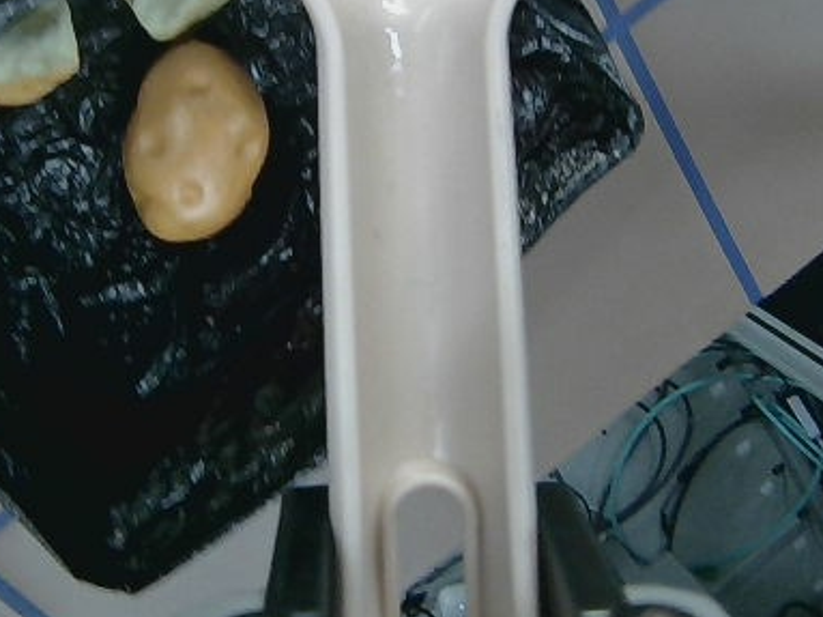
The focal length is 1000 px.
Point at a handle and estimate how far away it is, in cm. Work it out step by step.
Position in the image: (422, 224)
Edge pixels: (328, 338), (523, 332)
Apparent size = sqrt((523 - 328)^2 + (338 - 332)^2) = 195 px
Real size: about 2.9 cm
Distance from the camera = focal length * real size / apparent size = 1000 * 2.9 / 195 = 14.9 cm
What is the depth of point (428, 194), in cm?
16.1
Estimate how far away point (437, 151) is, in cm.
16.2
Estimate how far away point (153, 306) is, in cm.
47.7
